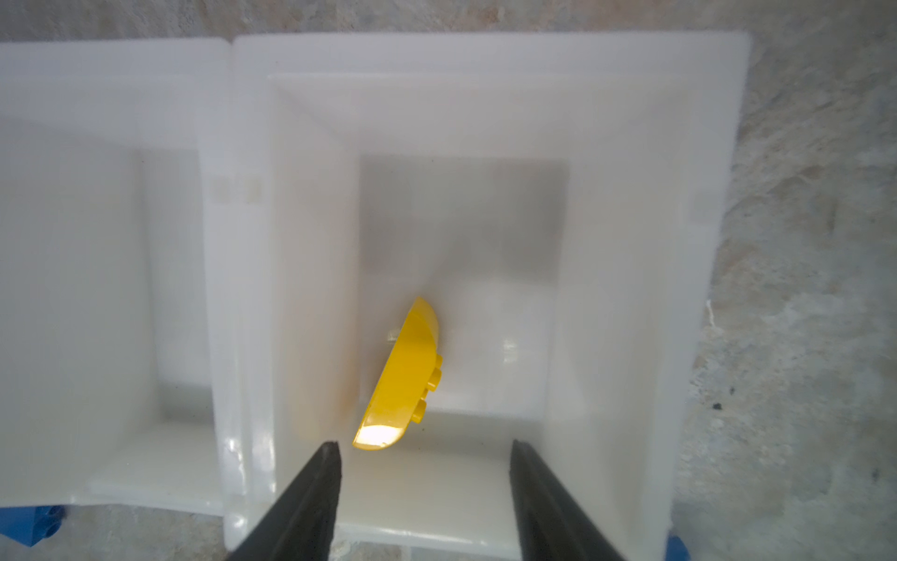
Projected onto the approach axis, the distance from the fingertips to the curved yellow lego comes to 40 millimetres.
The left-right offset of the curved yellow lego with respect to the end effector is 9 millimetres left.
